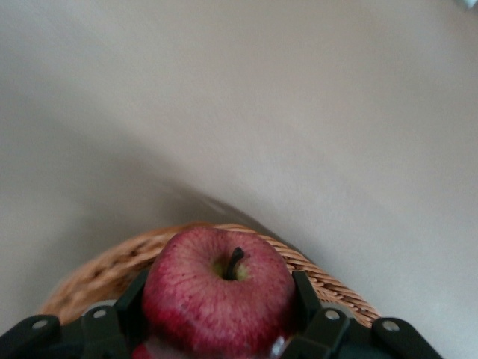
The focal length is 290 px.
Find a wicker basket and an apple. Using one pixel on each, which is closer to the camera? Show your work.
Wicker basket: at (103, 278), depth ≈ 19.3 cm
Apple: at (219, 292), depth ≈ 11.9 cm
Comparison: 11.9 < 19.3
Closer to the camera: apple
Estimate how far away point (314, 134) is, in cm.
28.3
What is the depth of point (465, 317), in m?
0.390
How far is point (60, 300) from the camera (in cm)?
19.2
